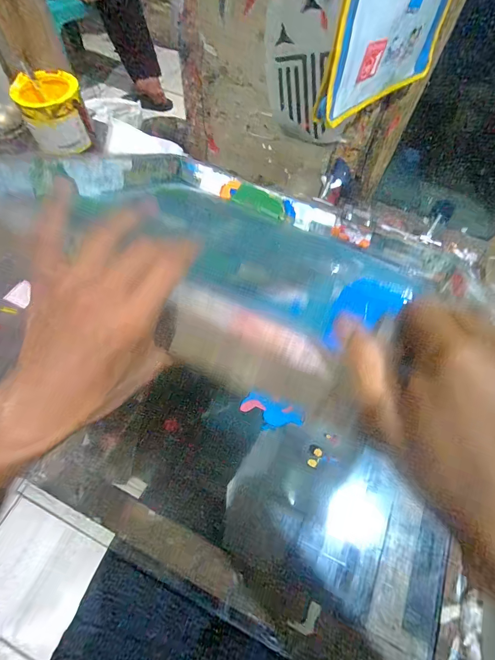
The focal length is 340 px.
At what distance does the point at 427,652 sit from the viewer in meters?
0.387

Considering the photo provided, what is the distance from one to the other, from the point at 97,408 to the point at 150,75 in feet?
7.102

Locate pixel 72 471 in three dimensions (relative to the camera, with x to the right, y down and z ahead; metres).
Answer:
(-0.226, 0.181, 0.447)

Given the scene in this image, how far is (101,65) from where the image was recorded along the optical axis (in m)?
1.825

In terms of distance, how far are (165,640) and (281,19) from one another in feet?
2.832

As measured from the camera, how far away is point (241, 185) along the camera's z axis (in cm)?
59.4

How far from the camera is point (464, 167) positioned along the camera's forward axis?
2.308 ft

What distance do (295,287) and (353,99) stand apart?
10.43 inches

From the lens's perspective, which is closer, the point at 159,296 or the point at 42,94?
the point at 159,296

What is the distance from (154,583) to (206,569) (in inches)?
2.55

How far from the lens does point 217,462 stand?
1.617 ft

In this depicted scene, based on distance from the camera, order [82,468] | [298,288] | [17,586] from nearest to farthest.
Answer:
[298,288], [82,468], [17,586]

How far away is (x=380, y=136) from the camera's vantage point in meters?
0.641

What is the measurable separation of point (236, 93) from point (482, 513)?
0.738 metres

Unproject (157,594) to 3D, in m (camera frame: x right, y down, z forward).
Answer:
(-0.110, 0.325, 0.432)

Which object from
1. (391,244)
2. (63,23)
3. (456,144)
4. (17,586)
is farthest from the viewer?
(63,23)

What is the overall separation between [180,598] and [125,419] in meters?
0.230

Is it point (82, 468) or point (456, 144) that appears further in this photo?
point (456, 144)

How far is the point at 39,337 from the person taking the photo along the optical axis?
0.204 meters

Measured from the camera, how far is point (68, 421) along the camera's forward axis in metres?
0.215

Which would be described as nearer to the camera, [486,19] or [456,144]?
[486,19]

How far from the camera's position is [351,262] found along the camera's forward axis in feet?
1.647

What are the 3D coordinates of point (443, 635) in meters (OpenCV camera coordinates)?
(0.222, 0.344, 0.393)
